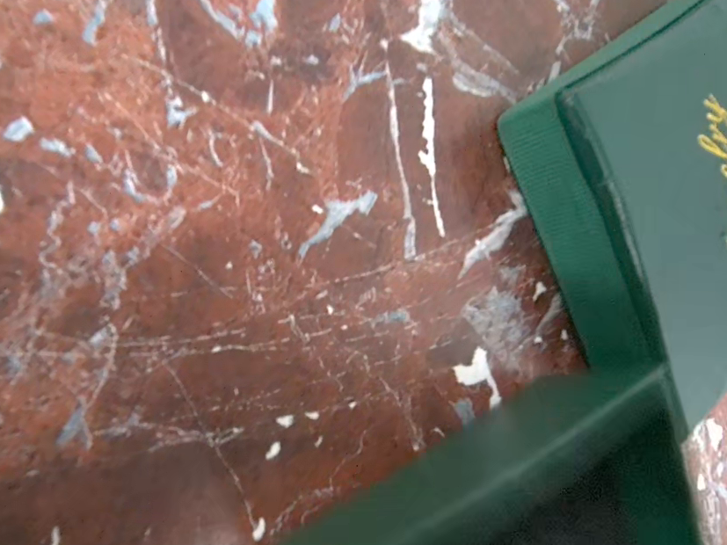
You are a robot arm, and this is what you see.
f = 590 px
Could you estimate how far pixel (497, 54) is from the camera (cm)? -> 15.6
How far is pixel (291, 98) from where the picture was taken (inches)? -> 4.9
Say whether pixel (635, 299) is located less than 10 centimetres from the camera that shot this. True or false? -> False.
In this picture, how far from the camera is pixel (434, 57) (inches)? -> 5.7
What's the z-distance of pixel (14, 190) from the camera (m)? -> 0.093
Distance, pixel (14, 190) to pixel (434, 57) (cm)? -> 9.4
